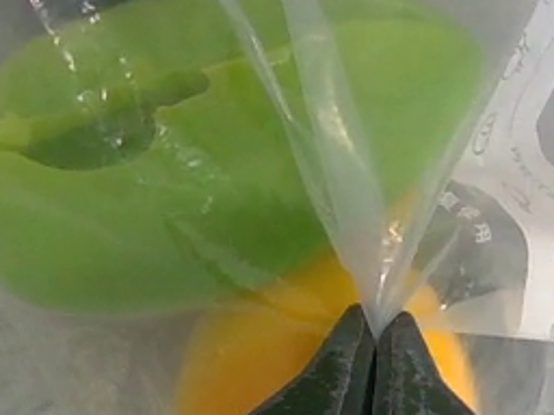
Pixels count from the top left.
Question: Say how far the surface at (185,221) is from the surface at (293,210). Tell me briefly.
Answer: Straight line: 24 mm.

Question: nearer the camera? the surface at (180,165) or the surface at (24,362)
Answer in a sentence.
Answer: The surface at (180,165) sits closer.

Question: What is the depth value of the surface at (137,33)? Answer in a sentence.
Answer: It's about 200 mm away.

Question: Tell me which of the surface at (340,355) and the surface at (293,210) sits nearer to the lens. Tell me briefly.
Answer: Looks like the surface at (340,355).

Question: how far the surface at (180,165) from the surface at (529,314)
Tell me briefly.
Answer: Around 79 mm, point to point.

